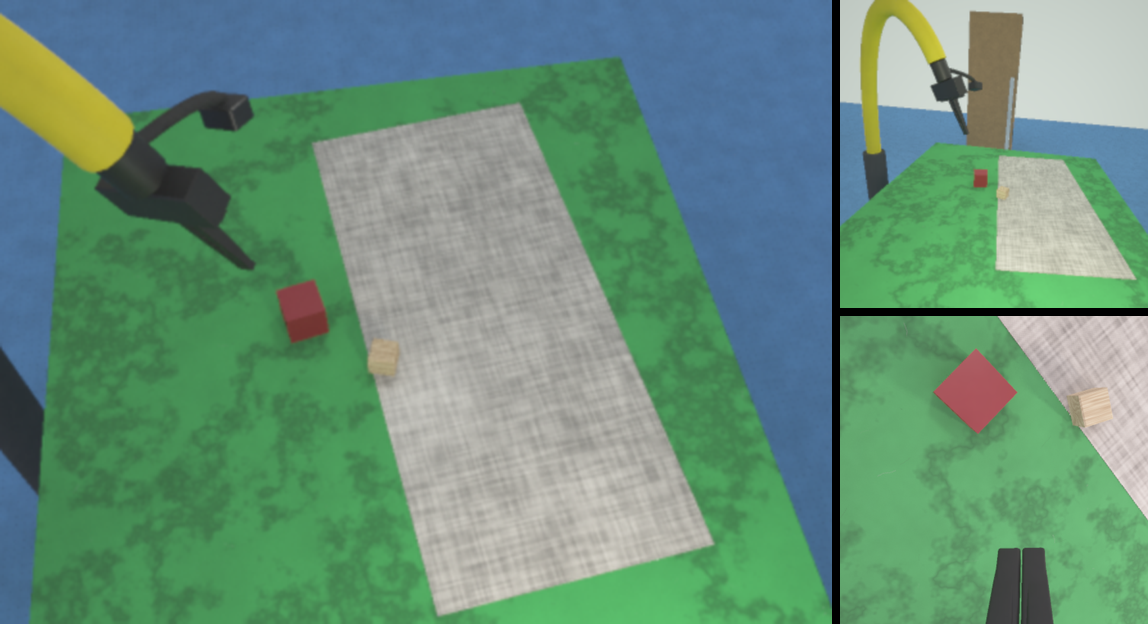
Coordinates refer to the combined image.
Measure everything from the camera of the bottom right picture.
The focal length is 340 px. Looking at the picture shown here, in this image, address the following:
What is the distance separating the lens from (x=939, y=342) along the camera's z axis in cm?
30.3

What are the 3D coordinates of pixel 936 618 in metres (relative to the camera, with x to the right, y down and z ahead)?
(-0.059, 0.154, 0.358)

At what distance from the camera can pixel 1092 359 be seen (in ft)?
1.081

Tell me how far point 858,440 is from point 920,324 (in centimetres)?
11.5

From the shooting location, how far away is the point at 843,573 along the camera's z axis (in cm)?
33.0

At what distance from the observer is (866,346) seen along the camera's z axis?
0.963 ft

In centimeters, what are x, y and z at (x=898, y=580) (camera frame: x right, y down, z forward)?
(-9.2, 10.8, 34.2)

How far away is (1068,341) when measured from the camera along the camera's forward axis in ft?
1.054

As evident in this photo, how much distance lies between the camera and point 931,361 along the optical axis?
305 mm

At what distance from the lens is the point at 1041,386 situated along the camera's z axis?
328mm

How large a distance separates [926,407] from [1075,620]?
294mm

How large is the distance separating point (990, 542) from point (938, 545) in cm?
5.1

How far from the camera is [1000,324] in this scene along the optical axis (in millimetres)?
309
